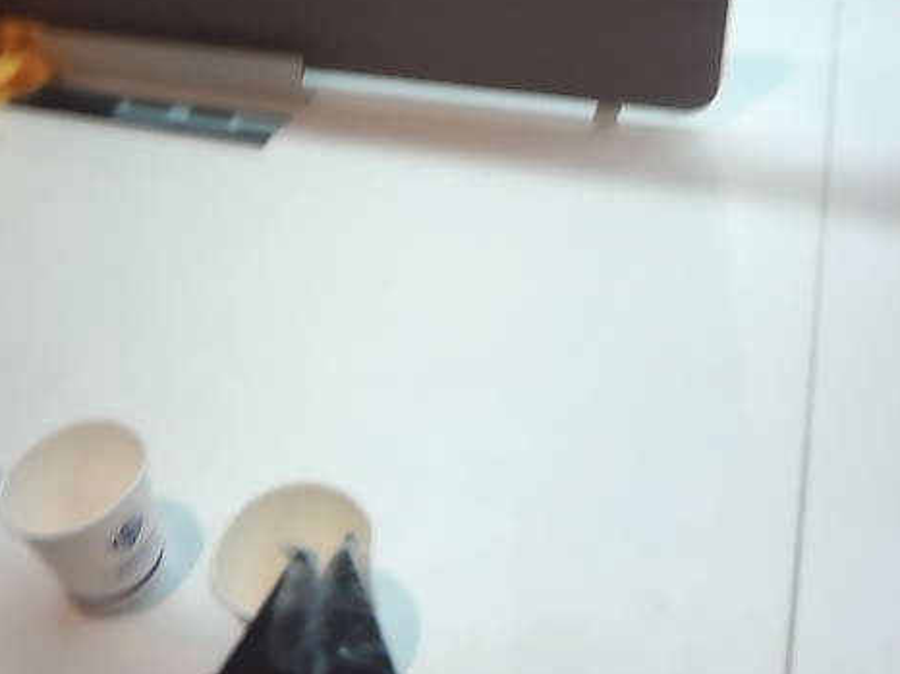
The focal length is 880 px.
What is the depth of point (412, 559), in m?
0.489
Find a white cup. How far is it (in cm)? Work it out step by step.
Pixel: (78, 497)
Edges: (37, 442), (155, 571)
Apparent span = √((155 - 37)² + (571 - 442)²) = 175 px
Physical span ≈ 9.5 cm
Depth = focal length × physical span / apparent span = 880 × 9.5 / 175 = 47.8 cm
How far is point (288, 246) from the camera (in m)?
0.743
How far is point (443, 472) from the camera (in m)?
0.536
